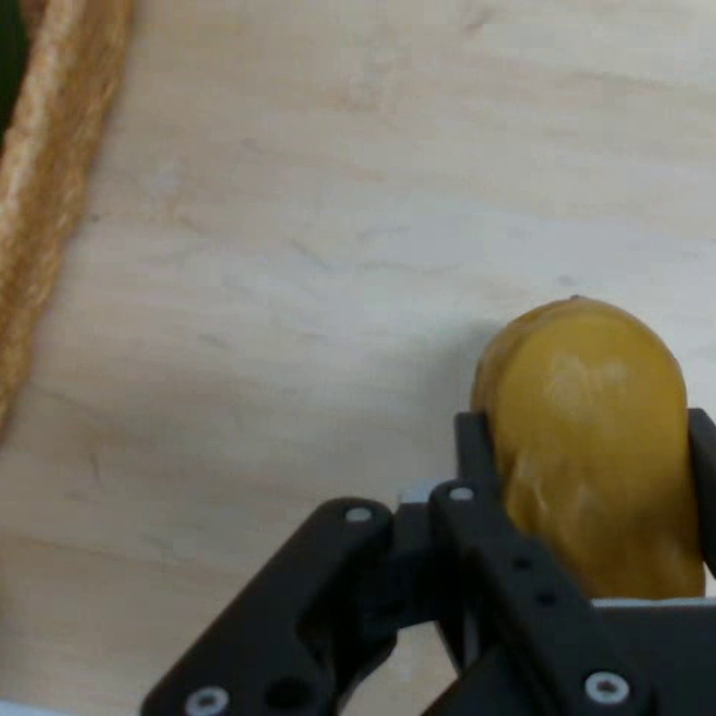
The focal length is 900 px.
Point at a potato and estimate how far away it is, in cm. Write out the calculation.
Pixel: (591, 448)
Edge pixels: (495, 461), (688, 442)
Size in pixels = √((688 - 495)² + (461 - 442)²) = 194 px
Physical size ≈ 3.7 cm
Depth = focal length × physical size / size in pixels = 900 × 3.7 / 194 = 17.2 cm
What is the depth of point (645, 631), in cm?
11.4
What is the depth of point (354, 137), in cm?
30.3
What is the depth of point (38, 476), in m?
0.28
